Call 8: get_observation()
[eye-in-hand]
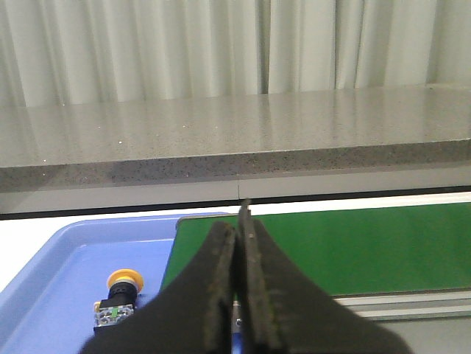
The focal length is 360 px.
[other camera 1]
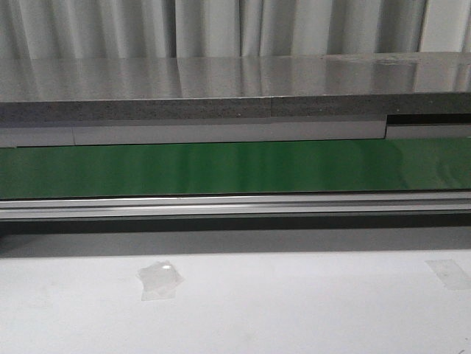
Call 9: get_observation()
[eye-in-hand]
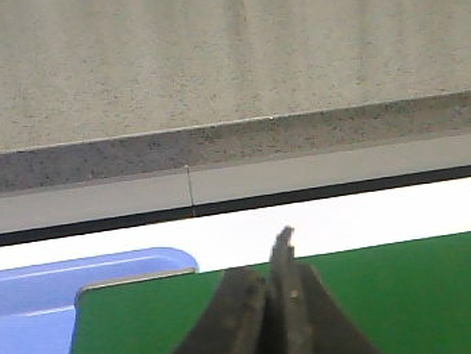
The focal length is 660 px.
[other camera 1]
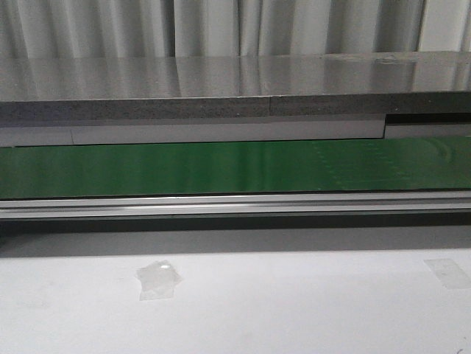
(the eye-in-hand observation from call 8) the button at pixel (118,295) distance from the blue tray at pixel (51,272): 134 mm.
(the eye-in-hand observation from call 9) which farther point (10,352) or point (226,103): Point (226,103).
